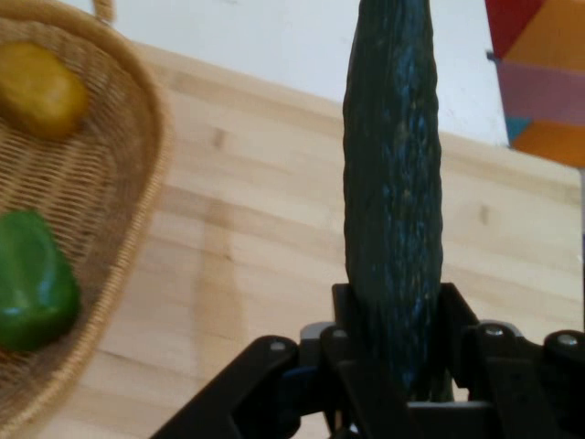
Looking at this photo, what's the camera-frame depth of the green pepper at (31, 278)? It's roughly 33.8 cm from the lens.
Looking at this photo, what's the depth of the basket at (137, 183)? It's roughly 43.2 cm from the lens.
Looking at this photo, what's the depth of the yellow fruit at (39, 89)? It's roughly 40.9 cm from the lens.
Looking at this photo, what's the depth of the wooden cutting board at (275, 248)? It's roughly 46.0 cm from the lens.
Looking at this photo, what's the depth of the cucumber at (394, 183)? It's roughly 15.7 cm from the lens.
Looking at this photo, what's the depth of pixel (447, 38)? It's roughly 60.9 cm from the lens.
